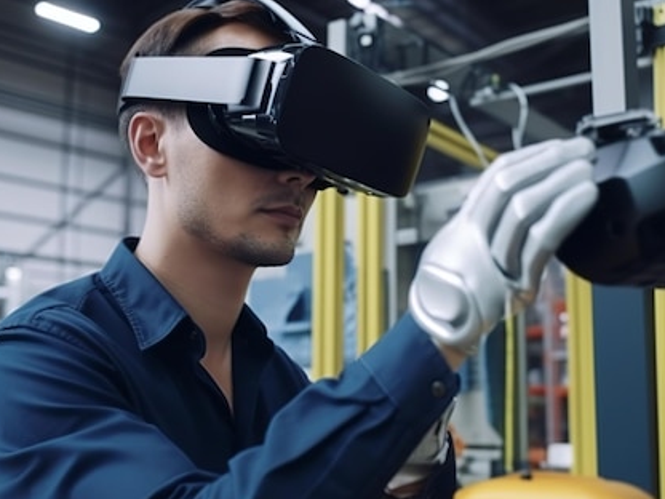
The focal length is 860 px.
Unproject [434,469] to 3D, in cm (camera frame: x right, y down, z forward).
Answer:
(9, 20, 76)

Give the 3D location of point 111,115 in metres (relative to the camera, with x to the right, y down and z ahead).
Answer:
(-2.41, -1.46, 9.56)

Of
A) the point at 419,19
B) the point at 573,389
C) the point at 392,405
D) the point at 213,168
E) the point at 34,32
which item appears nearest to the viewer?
the point at 392,405

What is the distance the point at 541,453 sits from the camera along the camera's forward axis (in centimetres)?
504

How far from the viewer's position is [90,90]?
30.6ft

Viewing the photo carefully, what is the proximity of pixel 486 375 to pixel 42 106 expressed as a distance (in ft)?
22.9

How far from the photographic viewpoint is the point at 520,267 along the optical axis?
625 millimetres

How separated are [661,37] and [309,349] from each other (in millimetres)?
1542

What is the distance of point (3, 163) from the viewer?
8.63m

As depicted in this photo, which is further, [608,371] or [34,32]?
[34,32]

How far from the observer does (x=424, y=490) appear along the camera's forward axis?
2.86 ft

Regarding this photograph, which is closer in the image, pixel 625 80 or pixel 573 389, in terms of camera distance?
pixel 625 80

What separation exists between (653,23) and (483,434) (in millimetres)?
1779

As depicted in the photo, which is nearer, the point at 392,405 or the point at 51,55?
the point at 392,405

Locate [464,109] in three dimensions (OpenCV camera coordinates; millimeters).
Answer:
(411, -436, 2689)

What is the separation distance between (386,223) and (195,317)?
1.43 meters

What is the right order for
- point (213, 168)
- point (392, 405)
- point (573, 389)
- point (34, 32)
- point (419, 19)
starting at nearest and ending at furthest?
point (392, 405), point (213, 168), point (573, 389), point (419, 19), point (34, 32)

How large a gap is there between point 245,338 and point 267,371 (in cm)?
6

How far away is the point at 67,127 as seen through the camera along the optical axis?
30.0 ft

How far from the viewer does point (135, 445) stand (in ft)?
2.44

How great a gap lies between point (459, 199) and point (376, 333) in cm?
99

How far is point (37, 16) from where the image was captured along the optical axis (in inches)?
342

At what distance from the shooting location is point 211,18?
1.05m
